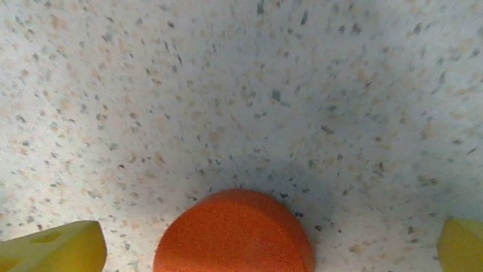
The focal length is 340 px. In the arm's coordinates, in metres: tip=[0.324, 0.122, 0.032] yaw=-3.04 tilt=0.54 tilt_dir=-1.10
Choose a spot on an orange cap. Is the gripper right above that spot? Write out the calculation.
Orange cap: at (235, 256)
Going straight down, the gripper lands at: (276, 230)
Offset right in the picture ≈ -0.013 m
Offset up in the picture ≈ -0.009 m
Picture right, in the arm's axes = (cos(yaw), sin(yaw)) = (cos(-3.04), sin(-3.04)) = (-0.995, -0.101)
Picture up, in the arm's axes = (-sin(yaw), cos(yaw)) = (0.101, -0.995)
Move = offset right * picture right + offset up * picture up = -0.013 * (-0.995, -0.101) + (-0.009) * (0.101, -0.995) = (0.012, 0.010) m
New position = tip + move = (0.324, 0.122) + (0.012, 0.010) = (0.336, 0.132) m
Length of the move = sqrt(0.012^2 + 0.010^2) = 0.016 m
Lined up (within 0.02 m)? 0.016 < 0.02, so yes
